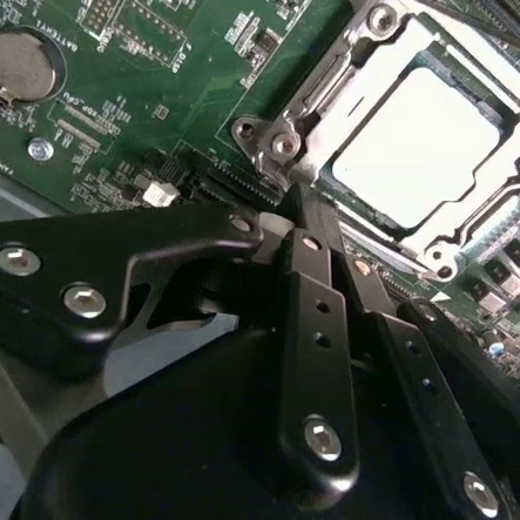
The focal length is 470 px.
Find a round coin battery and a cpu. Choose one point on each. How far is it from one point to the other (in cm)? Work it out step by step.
Round coin battery: at (21, 65), depth ~ 14.0 cm
Cpu: at (416, 152), depth ~ 15.1 cm
Difference in the image plane ~ 12.6 cm
Depth difference = 15.1 - 14.0 = 1.1 cm
Straight-line distance = sqrt(difference in the image plane**2 + depth difference**2) = sqrt(12.6**2 + 1.1**2) = 12.6 cm
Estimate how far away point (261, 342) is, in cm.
8.6
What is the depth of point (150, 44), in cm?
14.3
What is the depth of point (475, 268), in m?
0.184
